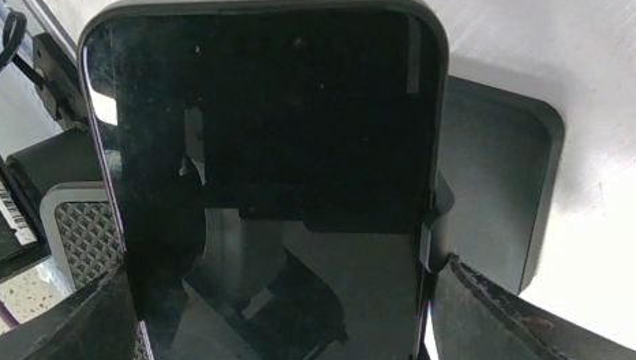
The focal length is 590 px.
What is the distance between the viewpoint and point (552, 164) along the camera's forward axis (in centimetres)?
16.9

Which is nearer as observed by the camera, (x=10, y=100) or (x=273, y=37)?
(x=273, y=37)

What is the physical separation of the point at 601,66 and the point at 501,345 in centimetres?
8.2

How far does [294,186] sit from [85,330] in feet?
0.17

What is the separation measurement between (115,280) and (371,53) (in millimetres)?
68

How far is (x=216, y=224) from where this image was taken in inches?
5.10

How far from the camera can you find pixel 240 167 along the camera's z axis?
4.83 inches

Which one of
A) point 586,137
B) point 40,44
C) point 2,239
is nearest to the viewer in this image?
point 586,137

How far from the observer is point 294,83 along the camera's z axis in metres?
0.11

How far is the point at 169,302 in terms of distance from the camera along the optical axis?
0.14 meters

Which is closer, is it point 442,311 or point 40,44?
point 442,311

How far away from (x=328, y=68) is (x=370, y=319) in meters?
0.06

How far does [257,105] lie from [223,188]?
21 mm

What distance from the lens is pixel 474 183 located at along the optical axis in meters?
0.19

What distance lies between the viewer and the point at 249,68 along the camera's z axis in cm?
11.3

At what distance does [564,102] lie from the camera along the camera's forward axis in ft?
0.53

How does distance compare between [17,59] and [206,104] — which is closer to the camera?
[206,104]

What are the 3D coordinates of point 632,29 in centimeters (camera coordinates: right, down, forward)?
(7.4, -3.5, 14.2)

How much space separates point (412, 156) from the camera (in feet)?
0.40

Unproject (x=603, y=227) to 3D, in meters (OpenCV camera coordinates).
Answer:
(0.081, 0.013, 0.169)

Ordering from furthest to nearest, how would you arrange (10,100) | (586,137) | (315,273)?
1. (10,100)
2. (586,137)
3. (315,273)

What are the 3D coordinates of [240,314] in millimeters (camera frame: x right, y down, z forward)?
(-19, 33, 141)

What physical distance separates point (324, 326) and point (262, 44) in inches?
2.76
